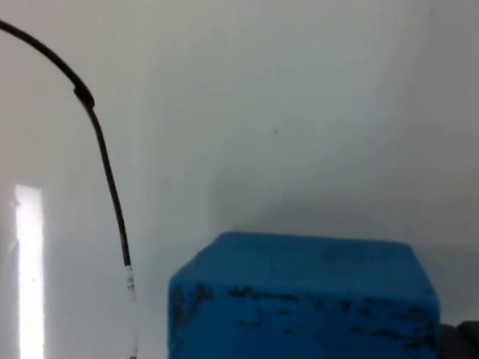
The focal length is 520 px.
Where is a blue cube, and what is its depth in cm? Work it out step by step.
Position in the image: (285, 320)
Edge pixels: (168, 321), (438, 321)
Span in pixels = 438 - 168 = 270 px
Physical span ~ 5.1 cm
Depth = focal length * physical span / span in pixels = 520 * 5.1 / 270 = 9.8 cm
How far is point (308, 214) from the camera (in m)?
0.14
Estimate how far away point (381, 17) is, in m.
0.13
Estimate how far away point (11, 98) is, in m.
0.15
